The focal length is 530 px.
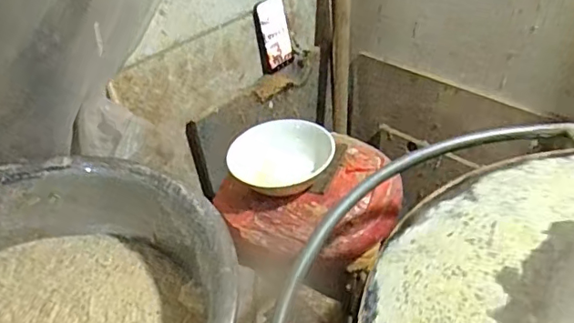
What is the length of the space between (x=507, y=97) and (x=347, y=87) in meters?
0.39

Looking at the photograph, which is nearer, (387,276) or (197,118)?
(387,276)

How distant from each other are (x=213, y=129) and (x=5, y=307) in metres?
0.53

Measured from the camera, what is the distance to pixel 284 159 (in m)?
0.93

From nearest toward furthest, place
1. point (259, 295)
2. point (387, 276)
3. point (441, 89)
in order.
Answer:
point (387, 276) → point (259, 295) → point (441, 89)

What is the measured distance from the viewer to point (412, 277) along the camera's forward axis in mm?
582

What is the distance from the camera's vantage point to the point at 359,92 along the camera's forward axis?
1369 millimetres

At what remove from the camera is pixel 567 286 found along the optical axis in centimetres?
55.1

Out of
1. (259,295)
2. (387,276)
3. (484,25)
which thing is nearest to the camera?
(387,276)

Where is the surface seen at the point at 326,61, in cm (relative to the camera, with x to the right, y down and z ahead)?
(9.9, -25.0, 133.5)

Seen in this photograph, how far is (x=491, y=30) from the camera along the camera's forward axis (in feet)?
3.54

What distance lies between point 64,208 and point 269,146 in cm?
36.1

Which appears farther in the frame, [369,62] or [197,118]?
[369,62]

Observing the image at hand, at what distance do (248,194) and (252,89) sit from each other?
0.35 metres

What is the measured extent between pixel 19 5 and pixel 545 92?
95.3 cm

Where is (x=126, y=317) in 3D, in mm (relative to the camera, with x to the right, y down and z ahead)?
(-226, 220, 747)

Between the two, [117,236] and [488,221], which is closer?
[488,221]

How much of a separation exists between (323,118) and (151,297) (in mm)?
754

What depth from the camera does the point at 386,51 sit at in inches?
49.88

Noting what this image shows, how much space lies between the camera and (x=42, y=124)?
90.7cm

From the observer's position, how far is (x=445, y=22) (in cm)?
114.1

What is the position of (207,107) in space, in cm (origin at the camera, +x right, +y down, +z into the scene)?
(-17.1, -11.5, 114.5)

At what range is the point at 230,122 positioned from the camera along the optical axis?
117.6 cm
